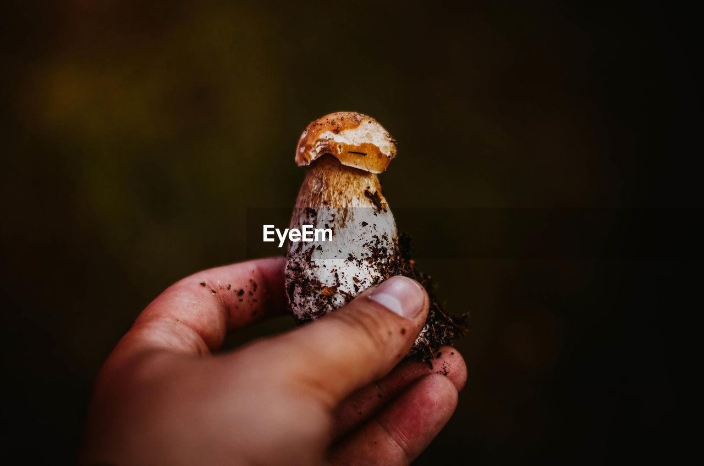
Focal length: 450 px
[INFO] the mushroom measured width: 3 cm
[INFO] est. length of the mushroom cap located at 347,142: 3 cm
